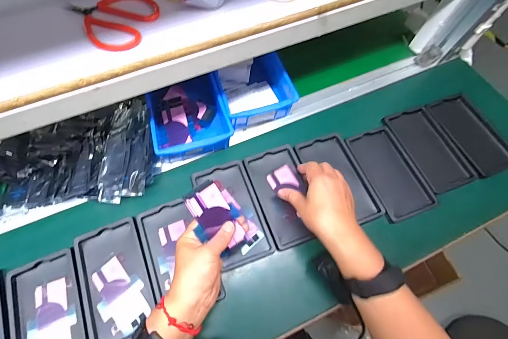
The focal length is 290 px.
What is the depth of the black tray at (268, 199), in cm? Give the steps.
Opposite edges: (265, 152), (300, 243)
True span ~ 16.4 cm
Span in pixels = sqrt((300 - 265)**2 + (243 - 152)**2) = 97 px
Depth = focal length * true span / span in pixels = 290 * 16.4 / 97 = 49.0 cm
